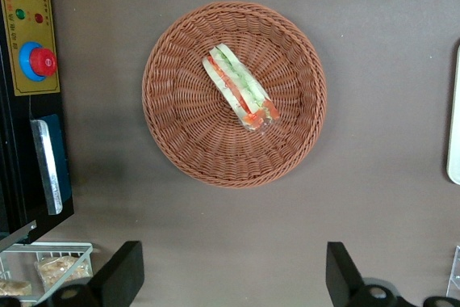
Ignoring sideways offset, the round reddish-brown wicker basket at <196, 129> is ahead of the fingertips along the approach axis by 39.7 cm.
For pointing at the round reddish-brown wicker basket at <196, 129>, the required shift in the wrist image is up.
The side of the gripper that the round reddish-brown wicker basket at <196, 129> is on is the left.
